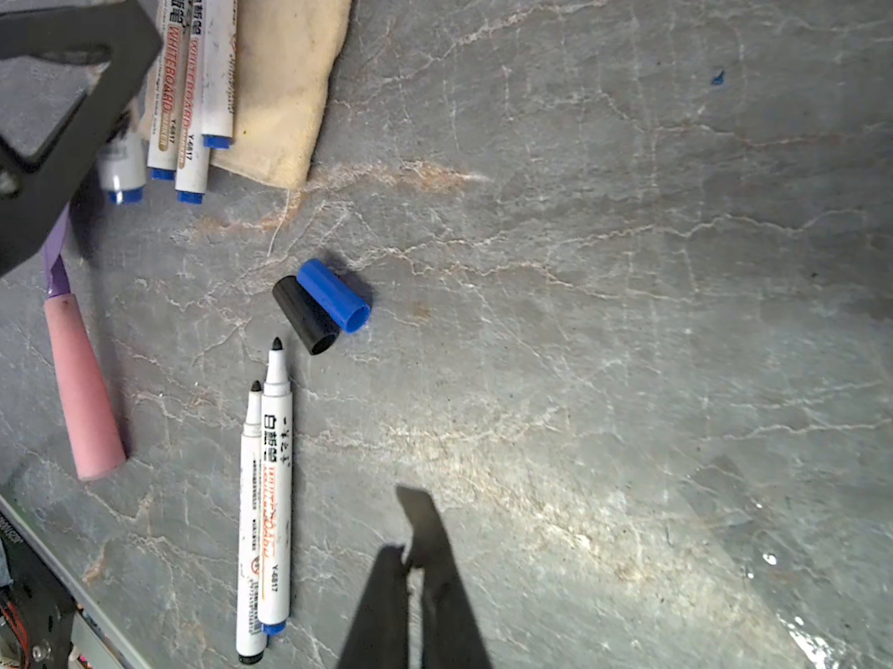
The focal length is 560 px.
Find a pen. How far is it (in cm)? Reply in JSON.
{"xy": [276, 383], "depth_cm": 25.2}
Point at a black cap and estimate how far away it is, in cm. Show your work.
Position in the image: (315, 327)
Endpoints: (283, 278), (328, 347)
Apparent size = √((328 − 283)² + (347 − 278)²) = 82 px
True size ≈ 3.5 cm
Distance = focal length × true size / apparent size = 560 × 3.5 / 82 = 23.9 cm
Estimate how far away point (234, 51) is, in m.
0.275
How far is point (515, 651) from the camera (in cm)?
20.2
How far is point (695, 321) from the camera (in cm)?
17.0
